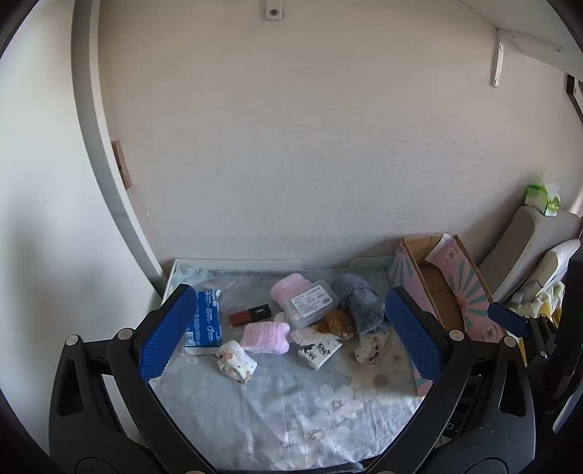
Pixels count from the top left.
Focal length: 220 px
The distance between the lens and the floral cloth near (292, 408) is 24 cm.
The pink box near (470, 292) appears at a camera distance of 34 cm.
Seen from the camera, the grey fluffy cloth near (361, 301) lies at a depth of 33 cm.
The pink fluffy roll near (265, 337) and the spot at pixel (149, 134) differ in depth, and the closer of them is the spot at pixel (149, 134).
